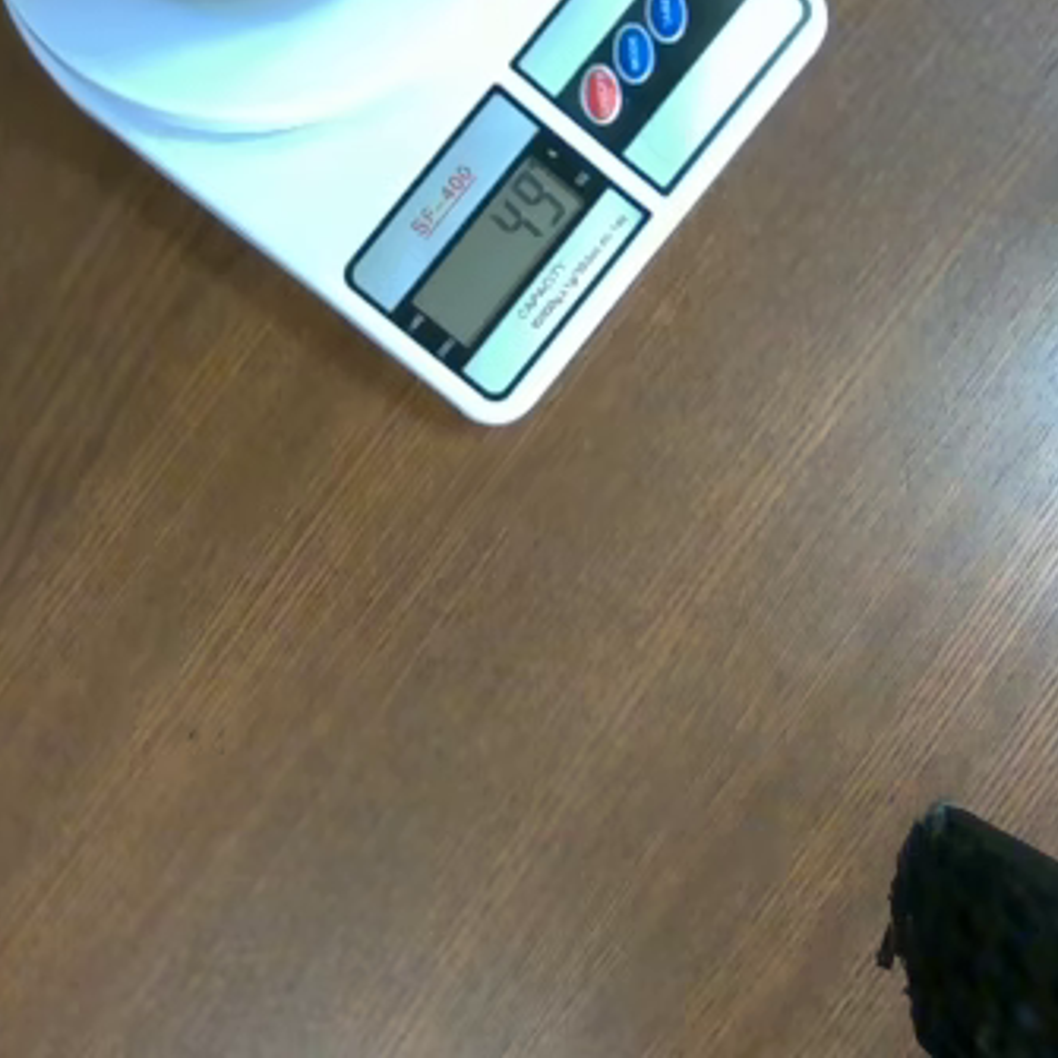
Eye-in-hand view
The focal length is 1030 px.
The span of the display seen at [529, 216] from edge to edge is 21 millimeters.
The physical length of the display seen at [529, 216] comes to roughly 51 millimeters.
Relative to the camera, the display seen at [529, 216] sits at a depth of 279 millimeters.
